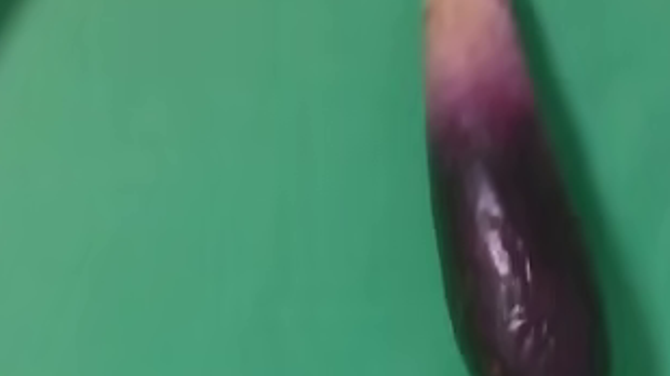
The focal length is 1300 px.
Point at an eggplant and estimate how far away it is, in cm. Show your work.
Pixel: (521, 292)
Edges: (431, 190), (555, 158)
Span in the image = √((555 − 431)² + (190 − 158)²) = 128 px
Physical span ≈ 3.6 cm
Distance from the camera = focal length × physical span / span in the image = 1300 × 3.6 / 128 = 36.6 cm
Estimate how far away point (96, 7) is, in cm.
41.3
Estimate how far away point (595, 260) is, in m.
0.39
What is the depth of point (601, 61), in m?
0.41
